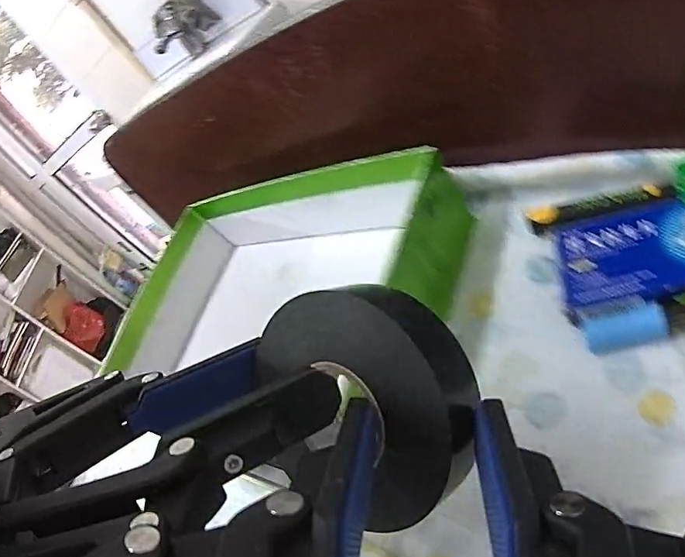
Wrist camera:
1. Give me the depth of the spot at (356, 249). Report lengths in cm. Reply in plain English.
Looks like 35 cm.
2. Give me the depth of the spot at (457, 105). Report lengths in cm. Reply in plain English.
Looks like 25 cm.
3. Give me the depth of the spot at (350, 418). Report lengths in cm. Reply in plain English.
Looks like 11 cm.
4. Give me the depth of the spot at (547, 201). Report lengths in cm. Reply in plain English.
Looks like 26 cm.
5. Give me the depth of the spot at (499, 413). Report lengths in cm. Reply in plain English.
Looks like 11 cm.
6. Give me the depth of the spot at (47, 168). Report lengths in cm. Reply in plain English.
Looks like 175 cm.
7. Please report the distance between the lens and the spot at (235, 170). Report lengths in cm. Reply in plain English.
About 39 cm from the camera.
